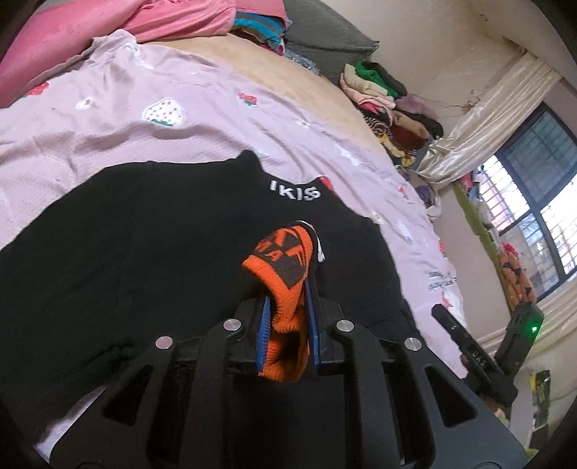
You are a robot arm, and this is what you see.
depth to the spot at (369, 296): 27.7 cm
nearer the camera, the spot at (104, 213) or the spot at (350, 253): the spot at (104, 213)
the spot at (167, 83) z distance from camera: 25.7 cm
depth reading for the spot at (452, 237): 153.3 cm
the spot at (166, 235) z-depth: 15.7 cm
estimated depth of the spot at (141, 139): 19.1 cm
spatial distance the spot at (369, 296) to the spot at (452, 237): 181.4 cm
